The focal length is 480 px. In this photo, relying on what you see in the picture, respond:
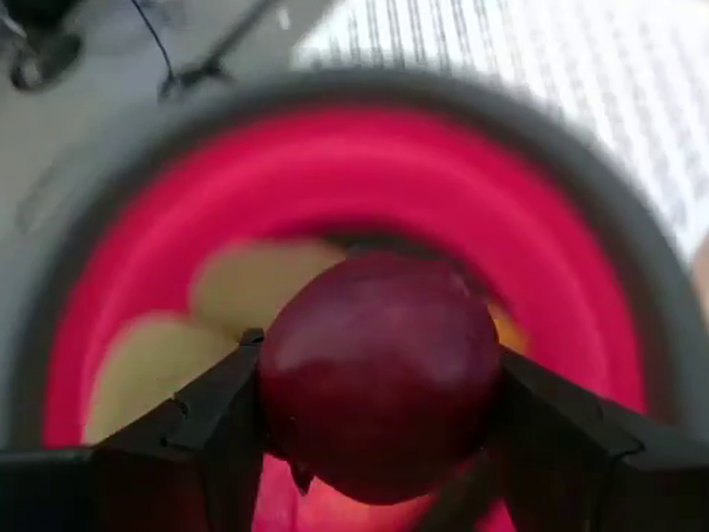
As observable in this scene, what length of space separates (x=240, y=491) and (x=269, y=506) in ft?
0.23

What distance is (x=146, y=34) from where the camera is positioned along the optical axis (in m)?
1.76

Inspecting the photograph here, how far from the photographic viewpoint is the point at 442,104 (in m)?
0.15

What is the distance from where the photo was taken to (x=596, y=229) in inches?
5.19

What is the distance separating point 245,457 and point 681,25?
263mm

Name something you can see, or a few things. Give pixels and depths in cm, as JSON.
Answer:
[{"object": "red bowl", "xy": [146, 222], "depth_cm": 17.6}]

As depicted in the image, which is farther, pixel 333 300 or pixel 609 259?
pixel 609 259

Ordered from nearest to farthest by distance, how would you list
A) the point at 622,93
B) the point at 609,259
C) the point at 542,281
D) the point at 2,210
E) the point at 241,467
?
the point at 241,467 → the point at 609,259 → the point at 542,281 → the point at 622,93 → the point at 2,210

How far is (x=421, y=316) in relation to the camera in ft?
0.28

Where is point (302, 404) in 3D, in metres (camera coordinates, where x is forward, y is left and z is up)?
(0.083, 0.009, -0.024)

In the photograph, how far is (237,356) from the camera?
0.304ft

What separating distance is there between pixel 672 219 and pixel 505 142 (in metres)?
0.10

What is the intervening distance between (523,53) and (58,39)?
2.25 meters

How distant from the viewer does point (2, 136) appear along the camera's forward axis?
1.77 m

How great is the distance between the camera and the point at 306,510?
0.14 m

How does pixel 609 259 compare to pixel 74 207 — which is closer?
pixel 609 259

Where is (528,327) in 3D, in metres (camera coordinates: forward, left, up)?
(0.160, -0.057, -0.020)

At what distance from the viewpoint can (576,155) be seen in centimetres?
13.1
